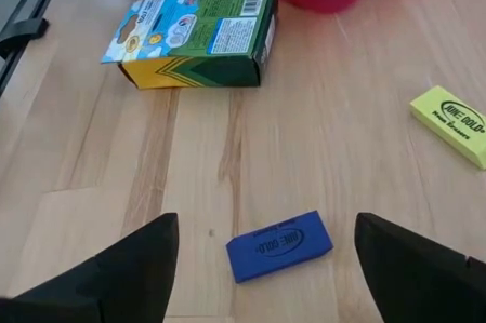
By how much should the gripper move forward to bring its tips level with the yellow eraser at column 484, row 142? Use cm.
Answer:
6.3
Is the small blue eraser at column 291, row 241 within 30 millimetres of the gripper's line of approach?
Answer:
nope
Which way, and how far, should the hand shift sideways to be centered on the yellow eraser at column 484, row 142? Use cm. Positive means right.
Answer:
11.0
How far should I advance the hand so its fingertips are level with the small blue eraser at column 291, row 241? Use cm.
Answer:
4.8
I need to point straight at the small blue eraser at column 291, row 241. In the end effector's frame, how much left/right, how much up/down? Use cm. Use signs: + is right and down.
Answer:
1.8, 3.7
